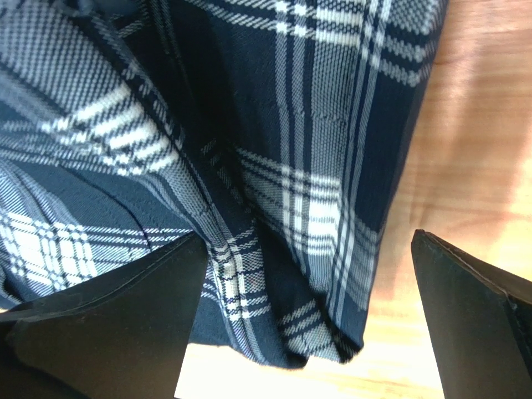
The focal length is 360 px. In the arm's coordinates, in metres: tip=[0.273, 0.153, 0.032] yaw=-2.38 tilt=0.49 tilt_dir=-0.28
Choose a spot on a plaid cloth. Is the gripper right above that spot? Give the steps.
Plaid cloth: pixel (207, 117)
Where the gripper would land: (313, 229)
Error right in the image ≈ -0.045 m
Error up in the image ≈ 0.047 m
Image right, in the arm's axes = (cos(yaw), sin(yaw)) = (cos(-2.38), sin(-2.38)) = (-0.724, -0.690)
Image up, in the arm's axes = (-sin(yaw), cos(yaw)) = (0.690, -0.724)
Move = error right × image right + error up × image up = -0.045 × (-0.724, -0.690) + 0.047 × (0.690, -0.724) = (0.065, -0.003) m
Target = tip + move = (0.273, 0.153) + (0.065, -0.003) = (0.338, 0.150) m
Distance to move = √(0.065² + (-0.003)²) = 0.065 m
Lined up (within 0.02 m)? 0.065 ≥ 0.02, so no
